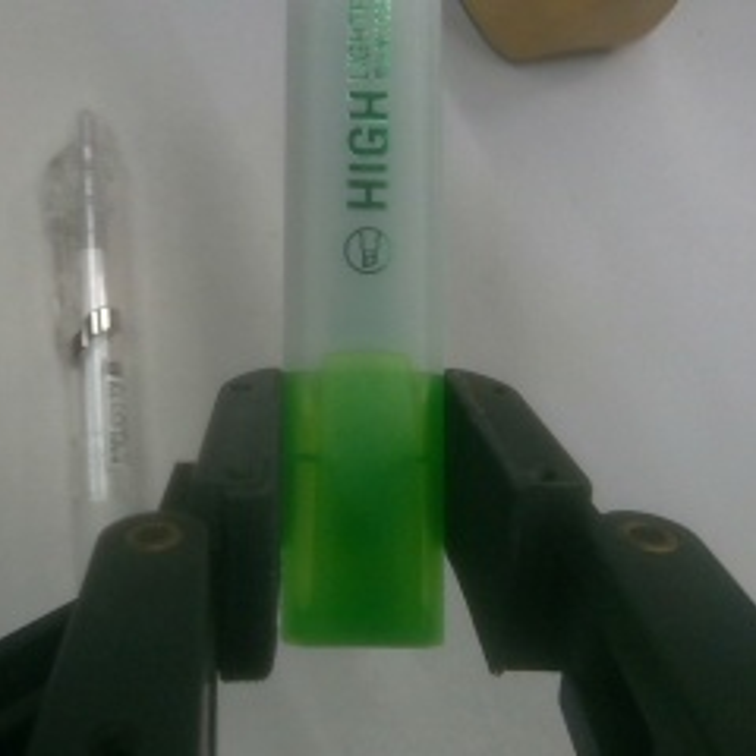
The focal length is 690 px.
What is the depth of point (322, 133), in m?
0.084
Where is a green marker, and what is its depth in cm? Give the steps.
Position in the image: (363, 42)
Opposite edges: (288, 322), (439, 322)
Size in the image = 439 - 288 = 151 px
True size: about 1.8 cm
Distance = focal length * true size / size in the image = 690 * 1.8 / 151 = 8.2 cm
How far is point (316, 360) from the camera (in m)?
0.082
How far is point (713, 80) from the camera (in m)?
0.220
